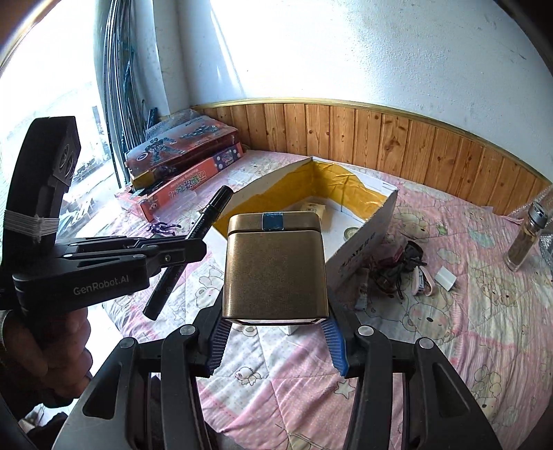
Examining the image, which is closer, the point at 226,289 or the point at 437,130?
the point at 226,289

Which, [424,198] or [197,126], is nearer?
[424,198]

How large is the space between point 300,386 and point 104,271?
0.27 m

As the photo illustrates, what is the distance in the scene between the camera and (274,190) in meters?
0.46

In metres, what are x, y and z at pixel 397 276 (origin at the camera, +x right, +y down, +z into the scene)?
(0.212, 0.074, 0.326)

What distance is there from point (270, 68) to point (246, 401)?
92.9cm

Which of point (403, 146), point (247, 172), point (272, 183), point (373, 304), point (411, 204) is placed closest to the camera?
point (373, 304)

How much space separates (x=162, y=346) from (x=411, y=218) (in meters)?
0.56

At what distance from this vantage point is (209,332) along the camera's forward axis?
76 mm

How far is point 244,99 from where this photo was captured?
75.8 centimetres

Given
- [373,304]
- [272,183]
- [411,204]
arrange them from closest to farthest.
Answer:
1. [373,304]
2. [272,183]
3. [411,204]

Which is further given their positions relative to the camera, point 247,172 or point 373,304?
point 247,172

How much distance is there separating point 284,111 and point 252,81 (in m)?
0.19

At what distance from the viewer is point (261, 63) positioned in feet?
2.01

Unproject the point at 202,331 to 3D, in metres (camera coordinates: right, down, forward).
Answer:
(-0.030, 0.040, 0.077)

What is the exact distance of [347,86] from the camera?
0.54 metres

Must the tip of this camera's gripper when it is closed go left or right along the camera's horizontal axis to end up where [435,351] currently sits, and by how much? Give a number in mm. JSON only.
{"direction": "right", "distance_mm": 61}

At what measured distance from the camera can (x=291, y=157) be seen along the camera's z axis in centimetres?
77.0

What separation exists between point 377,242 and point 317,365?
0.26 metres

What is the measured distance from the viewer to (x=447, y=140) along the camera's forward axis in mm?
452

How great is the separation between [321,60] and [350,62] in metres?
0.10

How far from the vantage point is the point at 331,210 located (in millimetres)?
509

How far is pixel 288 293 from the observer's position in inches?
3.38

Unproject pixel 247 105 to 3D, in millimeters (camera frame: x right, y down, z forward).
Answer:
(-121, -539, 768)

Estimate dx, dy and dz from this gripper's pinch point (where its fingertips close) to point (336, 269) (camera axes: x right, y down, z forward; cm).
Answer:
(8.0, 1.1, 14.8)

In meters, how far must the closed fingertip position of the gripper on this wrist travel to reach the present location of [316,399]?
0.20

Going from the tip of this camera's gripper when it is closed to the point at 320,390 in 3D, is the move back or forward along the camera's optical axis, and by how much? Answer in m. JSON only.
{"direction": "forward", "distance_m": 0.093}
